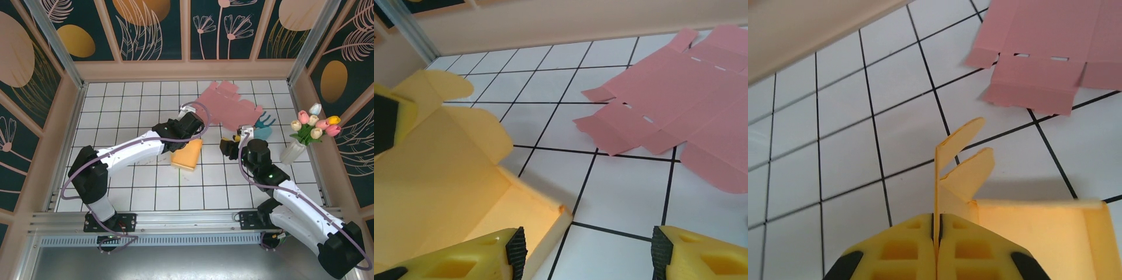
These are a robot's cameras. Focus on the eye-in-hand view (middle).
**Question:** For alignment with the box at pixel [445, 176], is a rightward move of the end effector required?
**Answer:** No.

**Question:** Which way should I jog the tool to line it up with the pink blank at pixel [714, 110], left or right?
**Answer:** Right, as far as I can tell.

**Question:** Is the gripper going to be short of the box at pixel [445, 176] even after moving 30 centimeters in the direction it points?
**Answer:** No.

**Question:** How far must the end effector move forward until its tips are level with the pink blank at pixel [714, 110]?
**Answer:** Estimated 25 centimeters.

